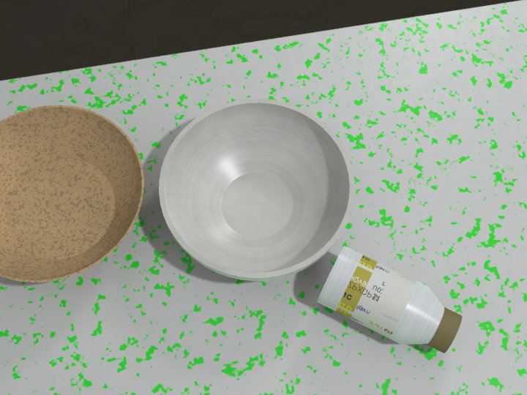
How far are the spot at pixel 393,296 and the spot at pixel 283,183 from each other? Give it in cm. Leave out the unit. 13.6
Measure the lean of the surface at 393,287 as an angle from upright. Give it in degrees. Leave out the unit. 79
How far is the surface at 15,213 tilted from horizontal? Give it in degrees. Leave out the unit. 0
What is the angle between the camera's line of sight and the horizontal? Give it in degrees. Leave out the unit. 67
